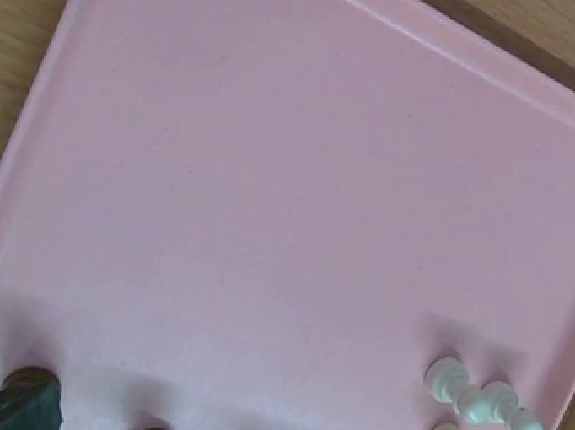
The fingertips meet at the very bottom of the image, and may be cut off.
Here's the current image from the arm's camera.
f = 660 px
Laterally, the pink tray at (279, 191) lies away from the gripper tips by 28 mm left.
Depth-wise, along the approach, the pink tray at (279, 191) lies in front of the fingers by 121 mm.
